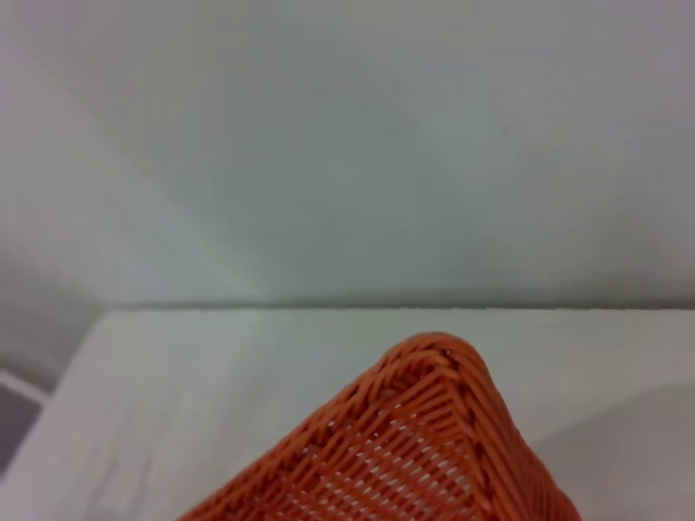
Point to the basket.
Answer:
(424, 445)

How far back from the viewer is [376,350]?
495 mm

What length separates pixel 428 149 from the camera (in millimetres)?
356

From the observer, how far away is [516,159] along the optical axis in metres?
0.345

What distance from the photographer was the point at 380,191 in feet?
1.312

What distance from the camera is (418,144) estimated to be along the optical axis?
14.01 inches

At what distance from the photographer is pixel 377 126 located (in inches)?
13.86

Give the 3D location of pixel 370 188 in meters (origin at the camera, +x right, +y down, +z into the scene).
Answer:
(0.010, -0.045, 0.399)

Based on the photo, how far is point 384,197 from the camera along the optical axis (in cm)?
40.3

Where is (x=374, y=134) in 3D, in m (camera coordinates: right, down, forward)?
(0.010, -0.070, 0.358)

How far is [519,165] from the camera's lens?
0.349 metres
